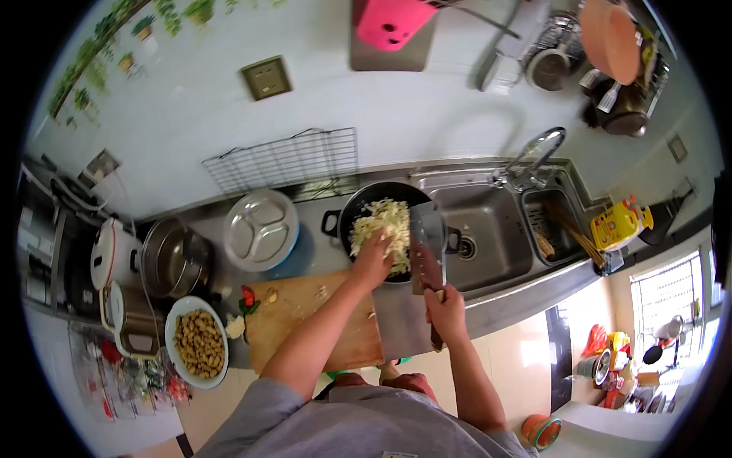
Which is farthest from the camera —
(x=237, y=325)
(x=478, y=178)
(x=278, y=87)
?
(x=478, y=178)

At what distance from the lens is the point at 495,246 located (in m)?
0.84

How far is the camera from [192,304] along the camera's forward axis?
0.50m

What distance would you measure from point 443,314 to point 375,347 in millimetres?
238

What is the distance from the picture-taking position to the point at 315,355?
1.083ft

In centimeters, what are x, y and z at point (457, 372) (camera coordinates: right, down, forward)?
(15.5, 25.9, 35.4)

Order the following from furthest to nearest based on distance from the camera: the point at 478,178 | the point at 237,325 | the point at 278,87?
1. the point at 478,178
2. the point at 237,325
3. the point at 278,87

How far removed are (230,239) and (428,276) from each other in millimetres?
507

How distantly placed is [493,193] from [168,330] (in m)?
1.27

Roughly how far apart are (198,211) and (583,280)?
1452mm

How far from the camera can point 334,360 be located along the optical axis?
1.773ft

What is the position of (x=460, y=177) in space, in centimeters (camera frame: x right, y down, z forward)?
(30.2, -18.3, 75.6)

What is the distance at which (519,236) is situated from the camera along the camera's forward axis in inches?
30.86

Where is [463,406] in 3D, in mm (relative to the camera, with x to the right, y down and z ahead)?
(170, 331, 325)

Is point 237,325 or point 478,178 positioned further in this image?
point 478,178

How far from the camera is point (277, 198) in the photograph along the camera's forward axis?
0.58 meters

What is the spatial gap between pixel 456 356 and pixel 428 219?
271mm

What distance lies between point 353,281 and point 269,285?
291mm

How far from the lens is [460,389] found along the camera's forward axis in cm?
34.1

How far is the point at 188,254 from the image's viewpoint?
1.478 feet

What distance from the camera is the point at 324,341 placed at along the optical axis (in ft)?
1.12
